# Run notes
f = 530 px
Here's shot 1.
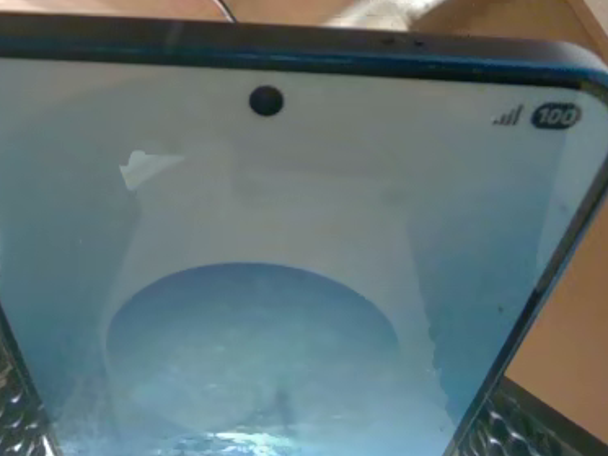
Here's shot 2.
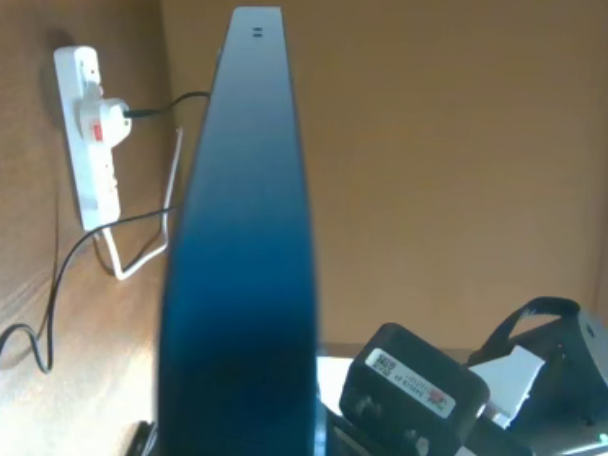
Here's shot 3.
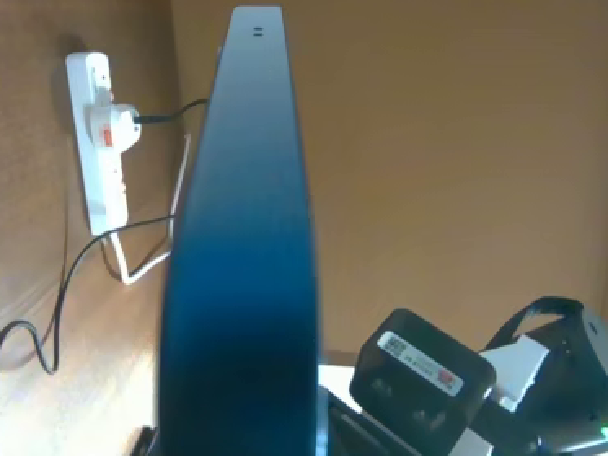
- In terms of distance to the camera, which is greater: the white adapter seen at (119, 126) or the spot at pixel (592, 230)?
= spot at pixel (592, 230)
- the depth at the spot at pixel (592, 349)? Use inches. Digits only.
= 9.6
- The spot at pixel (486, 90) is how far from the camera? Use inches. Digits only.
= 35.5
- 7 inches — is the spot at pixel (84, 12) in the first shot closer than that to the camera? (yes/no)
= No
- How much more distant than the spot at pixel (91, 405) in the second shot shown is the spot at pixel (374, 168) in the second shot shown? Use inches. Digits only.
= 13.5
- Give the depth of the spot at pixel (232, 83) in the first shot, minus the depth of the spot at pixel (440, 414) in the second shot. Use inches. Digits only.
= -4.9
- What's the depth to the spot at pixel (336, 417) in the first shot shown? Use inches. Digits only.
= 3.3
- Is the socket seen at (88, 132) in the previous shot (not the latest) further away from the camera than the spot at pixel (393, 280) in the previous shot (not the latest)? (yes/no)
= No
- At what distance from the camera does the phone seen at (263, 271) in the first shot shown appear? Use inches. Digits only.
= 2.5
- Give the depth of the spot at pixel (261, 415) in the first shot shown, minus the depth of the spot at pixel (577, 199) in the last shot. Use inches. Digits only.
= -34.0
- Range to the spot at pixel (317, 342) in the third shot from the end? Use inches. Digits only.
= 2.9
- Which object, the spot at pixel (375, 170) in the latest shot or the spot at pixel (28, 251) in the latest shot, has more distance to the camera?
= spot at pixel (375, 170) in the latest shot
